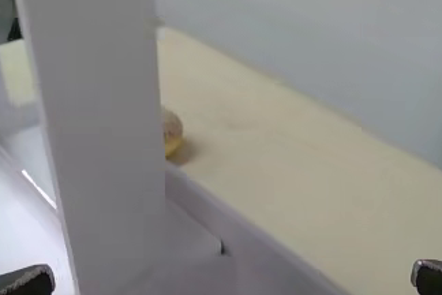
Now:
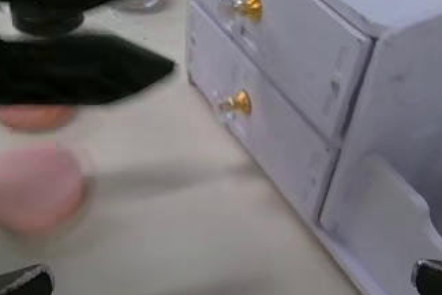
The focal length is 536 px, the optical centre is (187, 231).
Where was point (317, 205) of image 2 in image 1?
out of view
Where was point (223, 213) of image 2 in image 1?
out of view
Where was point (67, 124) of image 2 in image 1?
out of view
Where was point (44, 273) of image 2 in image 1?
on the gripper
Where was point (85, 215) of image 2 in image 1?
out of view
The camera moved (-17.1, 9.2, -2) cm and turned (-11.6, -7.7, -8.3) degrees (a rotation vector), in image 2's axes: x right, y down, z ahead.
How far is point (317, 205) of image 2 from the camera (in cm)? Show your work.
Match in image 1: out of view, so can't triangulate
Depth ~ 26.4 cm
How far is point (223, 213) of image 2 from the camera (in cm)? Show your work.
Match in image 1: out of view, so can't triangulate
Depth ~ 28.8 cm
